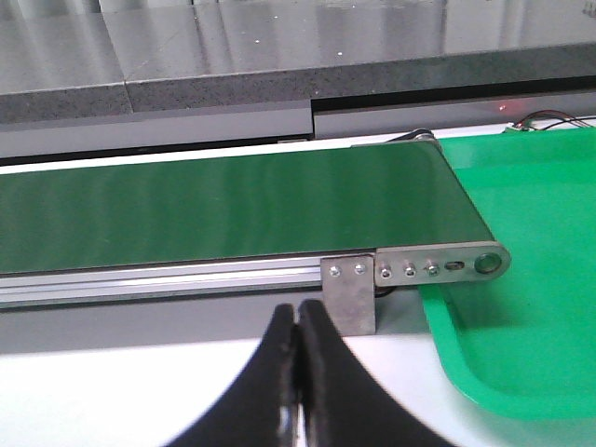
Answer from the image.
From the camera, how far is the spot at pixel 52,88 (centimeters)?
55.7 cm
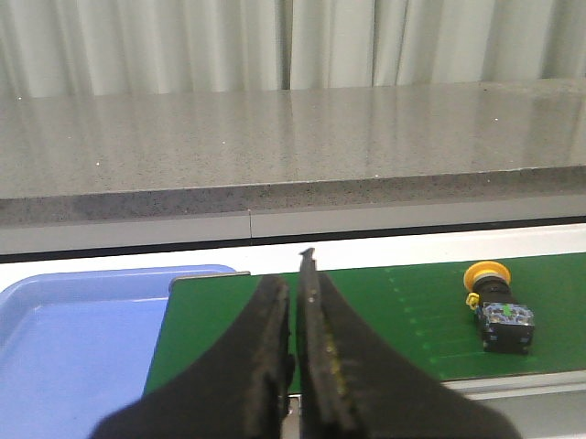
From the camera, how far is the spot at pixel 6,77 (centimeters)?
108.1 cm
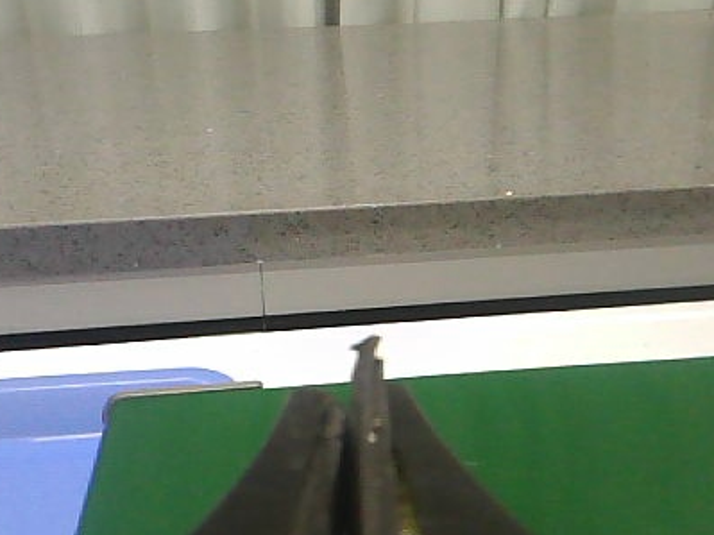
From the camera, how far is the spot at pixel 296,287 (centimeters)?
62.3 cm
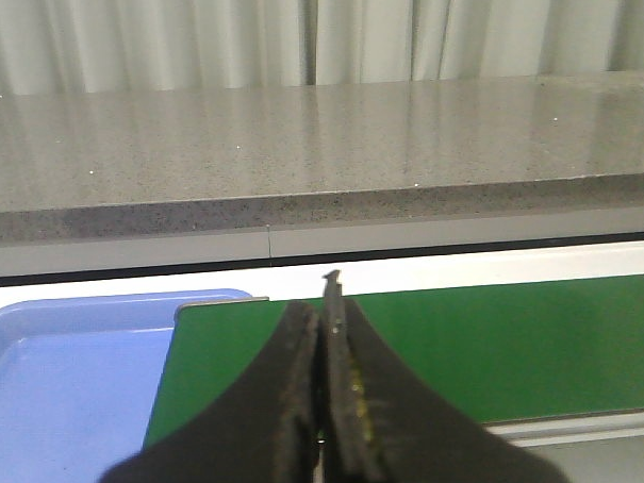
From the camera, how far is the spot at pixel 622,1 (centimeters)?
110.2 cm
